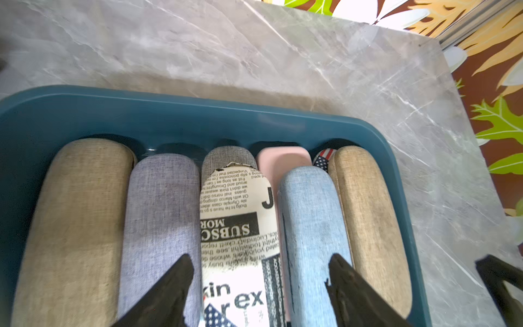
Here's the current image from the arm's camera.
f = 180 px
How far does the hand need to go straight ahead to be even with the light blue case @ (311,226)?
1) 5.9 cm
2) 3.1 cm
1)
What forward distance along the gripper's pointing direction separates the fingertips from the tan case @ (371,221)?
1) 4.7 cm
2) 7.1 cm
2)
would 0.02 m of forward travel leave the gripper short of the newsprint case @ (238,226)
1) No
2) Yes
2)
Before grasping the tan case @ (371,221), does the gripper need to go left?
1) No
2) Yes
1)
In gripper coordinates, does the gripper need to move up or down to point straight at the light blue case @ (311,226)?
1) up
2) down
2)
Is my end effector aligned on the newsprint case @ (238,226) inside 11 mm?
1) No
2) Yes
1)
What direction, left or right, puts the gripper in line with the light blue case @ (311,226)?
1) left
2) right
2)
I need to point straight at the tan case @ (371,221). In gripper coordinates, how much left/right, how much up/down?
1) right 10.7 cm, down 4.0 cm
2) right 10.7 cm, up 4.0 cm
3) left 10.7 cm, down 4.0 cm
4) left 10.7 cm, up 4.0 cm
1)
